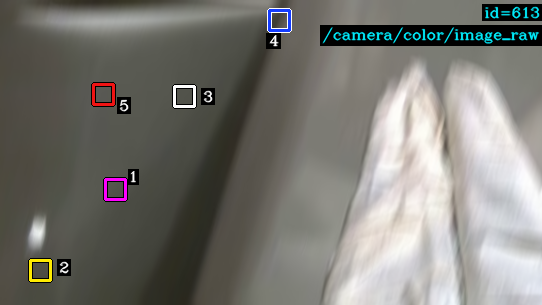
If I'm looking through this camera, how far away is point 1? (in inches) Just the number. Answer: 7.4
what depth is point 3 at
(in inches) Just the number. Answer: 7.1
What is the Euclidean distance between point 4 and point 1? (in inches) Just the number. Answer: 2.5
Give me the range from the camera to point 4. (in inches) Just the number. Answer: 7.1
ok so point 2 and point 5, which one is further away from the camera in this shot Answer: point 2
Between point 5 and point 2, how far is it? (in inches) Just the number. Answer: 2.5
